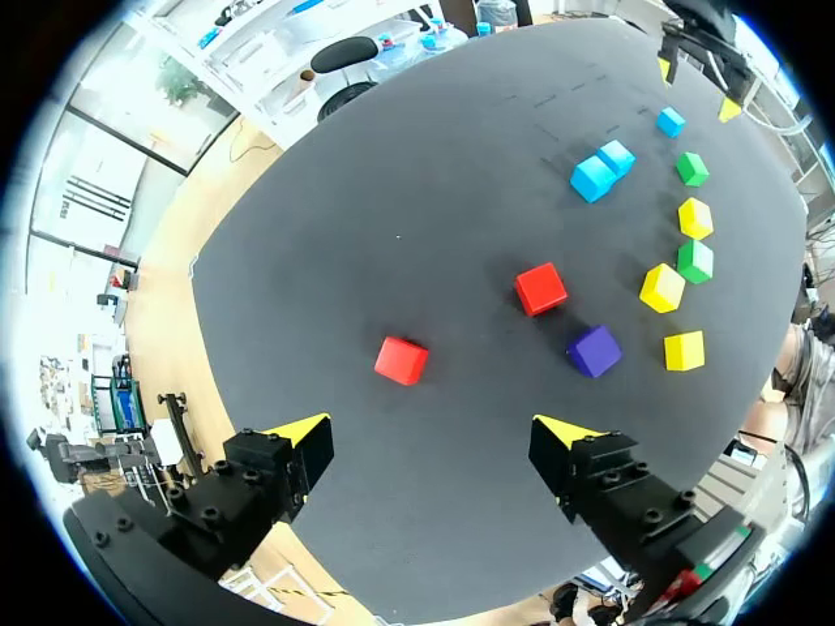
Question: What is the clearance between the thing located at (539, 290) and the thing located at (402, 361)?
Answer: 8.3 centimeters

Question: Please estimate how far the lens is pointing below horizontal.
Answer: 72 deg

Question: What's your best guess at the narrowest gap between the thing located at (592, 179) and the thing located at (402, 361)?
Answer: 20.3 centimeters

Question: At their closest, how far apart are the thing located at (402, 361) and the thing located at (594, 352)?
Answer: 11.0 centimeters

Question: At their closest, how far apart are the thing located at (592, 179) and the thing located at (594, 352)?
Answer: 12.1 centimeters

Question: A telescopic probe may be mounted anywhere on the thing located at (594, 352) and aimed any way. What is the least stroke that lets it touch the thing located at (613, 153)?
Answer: 15.1 centimeters

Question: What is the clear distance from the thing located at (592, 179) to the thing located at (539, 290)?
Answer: 8.9 centimeters

